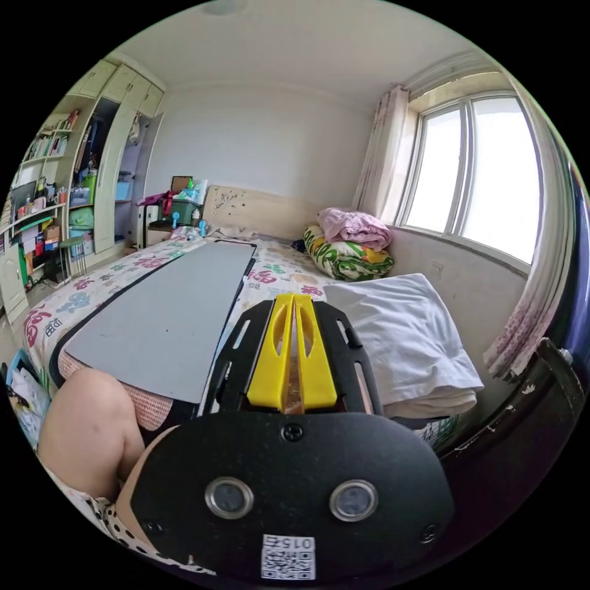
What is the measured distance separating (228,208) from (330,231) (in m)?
2.37

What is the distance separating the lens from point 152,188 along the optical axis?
274.9cm

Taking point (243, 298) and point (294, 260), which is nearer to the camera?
point (243, 298)

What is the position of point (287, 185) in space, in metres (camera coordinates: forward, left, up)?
(3.095, 0.100, 2.336)

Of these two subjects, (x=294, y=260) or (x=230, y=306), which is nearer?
(x=230, y=306)

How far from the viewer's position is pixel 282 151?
2763 millimetres

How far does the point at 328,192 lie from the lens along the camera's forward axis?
125.22 inches

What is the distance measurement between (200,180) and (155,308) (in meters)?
3.53

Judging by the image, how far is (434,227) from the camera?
1.70 m

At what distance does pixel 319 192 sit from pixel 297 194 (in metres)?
0.46

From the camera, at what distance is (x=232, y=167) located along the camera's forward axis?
284.7 cm

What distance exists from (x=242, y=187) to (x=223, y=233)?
3.863 feet

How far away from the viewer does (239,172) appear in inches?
114.58

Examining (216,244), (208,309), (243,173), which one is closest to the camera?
(208,309)

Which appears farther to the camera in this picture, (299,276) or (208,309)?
(299,276)

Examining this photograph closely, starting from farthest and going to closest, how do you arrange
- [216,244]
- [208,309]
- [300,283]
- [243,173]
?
1. [243,173]
2. [216,244]
3. [300,283]
4. [208,309]

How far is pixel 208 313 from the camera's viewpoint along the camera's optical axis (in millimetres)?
811

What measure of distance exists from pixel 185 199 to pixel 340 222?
2.87m

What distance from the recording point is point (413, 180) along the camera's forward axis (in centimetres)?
193.8

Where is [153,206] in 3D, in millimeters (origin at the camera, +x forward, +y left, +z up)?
(2492, 2730, 1862)

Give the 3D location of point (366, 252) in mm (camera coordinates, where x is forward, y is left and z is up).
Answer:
(1944, -894, 583)

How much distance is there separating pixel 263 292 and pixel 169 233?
2.69 meters

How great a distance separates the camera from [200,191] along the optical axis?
288.3 cm
